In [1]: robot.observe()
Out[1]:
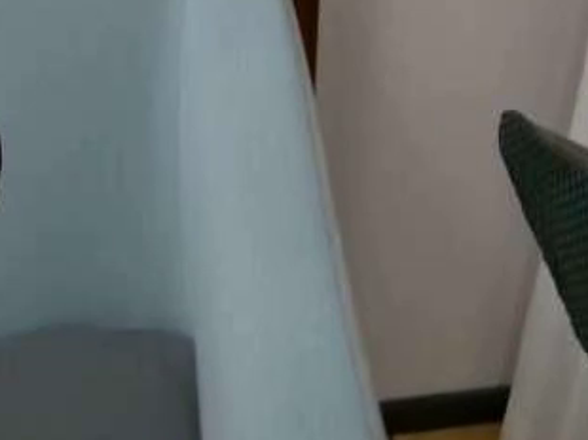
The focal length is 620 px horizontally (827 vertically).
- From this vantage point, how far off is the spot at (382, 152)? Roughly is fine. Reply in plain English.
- Maybe 85 cm.
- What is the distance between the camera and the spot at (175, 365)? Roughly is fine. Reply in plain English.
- Looks like 68 cm.
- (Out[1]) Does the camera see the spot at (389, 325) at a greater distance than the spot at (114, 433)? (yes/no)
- yes
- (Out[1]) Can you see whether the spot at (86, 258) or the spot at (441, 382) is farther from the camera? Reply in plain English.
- My answer is the spot at (441, 382).
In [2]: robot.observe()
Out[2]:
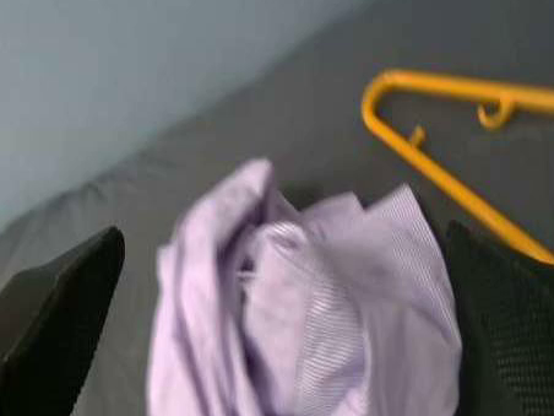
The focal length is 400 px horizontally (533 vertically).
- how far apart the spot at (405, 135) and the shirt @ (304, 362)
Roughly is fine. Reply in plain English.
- It comes to 21 cm.
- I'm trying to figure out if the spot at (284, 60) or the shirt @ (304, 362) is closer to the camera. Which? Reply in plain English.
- Closer: the shirt @ (304, 362)
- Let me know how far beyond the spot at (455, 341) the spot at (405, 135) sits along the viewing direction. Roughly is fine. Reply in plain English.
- About 12 cm further away.
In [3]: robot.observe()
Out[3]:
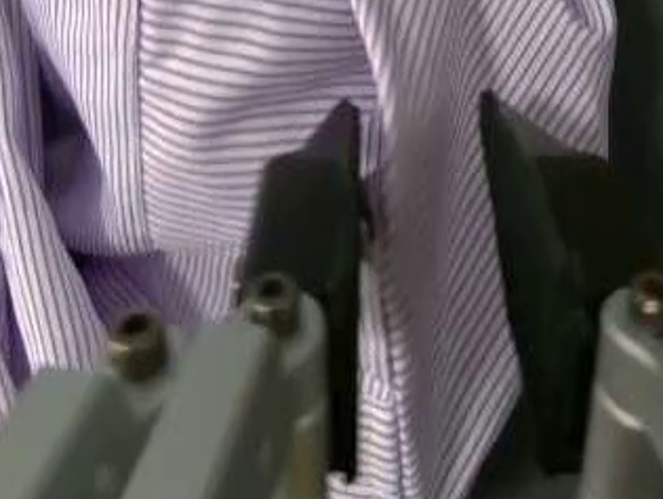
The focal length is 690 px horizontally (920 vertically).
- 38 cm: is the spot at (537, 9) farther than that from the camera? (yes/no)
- no
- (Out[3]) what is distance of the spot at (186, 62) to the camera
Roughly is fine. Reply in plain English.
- Its depth is about 15 cm.
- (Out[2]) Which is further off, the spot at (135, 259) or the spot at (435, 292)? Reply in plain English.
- My answer is the spot at (135, 259).
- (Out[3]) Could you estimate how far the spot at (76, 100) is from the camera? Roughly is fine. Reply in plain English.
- 16 cm or so.
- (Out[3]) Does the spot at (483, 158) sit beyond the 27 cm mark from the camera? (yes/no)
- no
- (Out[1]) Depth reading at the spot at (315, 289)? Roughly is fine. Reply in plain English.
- About 36 cm from the camera.
